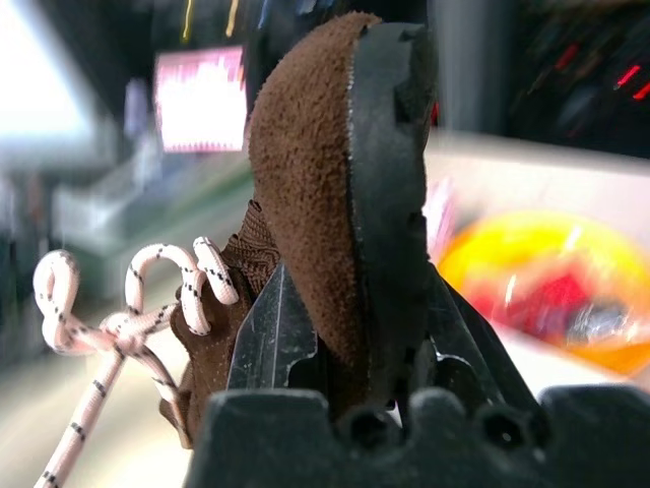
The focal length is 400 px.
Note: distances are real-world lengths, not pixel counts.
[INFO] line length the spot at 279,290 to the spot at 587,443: 5.2 centimetres
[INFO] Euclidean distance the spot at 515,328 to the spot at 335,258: 30.2 centimetres
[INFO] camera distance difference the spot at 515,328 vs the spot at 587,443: 26.5 centimetres
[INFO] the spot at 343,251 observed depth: 6.1 centimetres
